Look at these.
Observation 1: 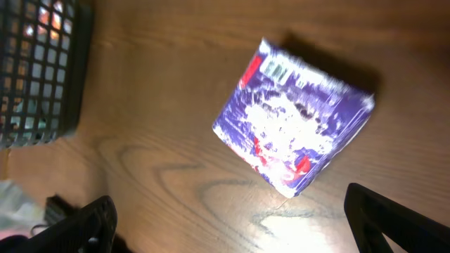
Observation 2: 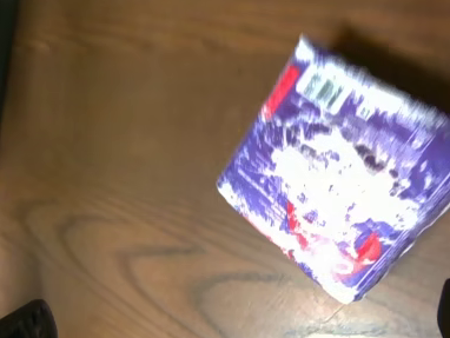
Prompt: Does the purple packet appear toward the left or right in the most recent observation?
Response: right

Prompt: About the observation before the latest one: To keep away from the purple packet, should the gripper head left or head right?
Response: left

